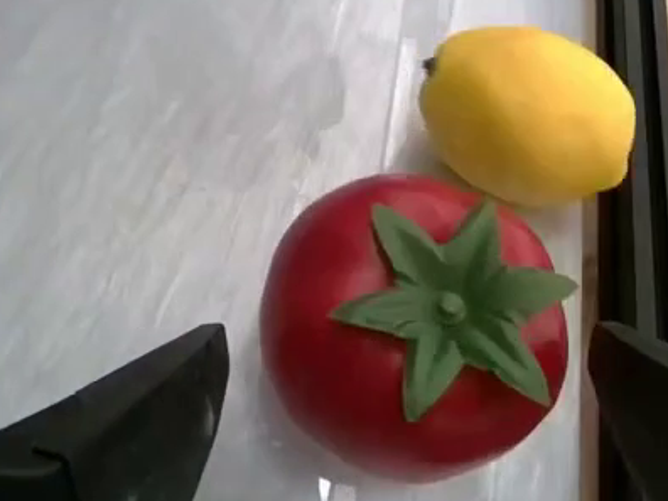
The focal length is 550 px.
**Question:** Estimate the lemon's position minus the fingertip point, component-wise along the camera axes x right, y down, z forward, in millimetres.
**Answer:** [37, -62, 47]

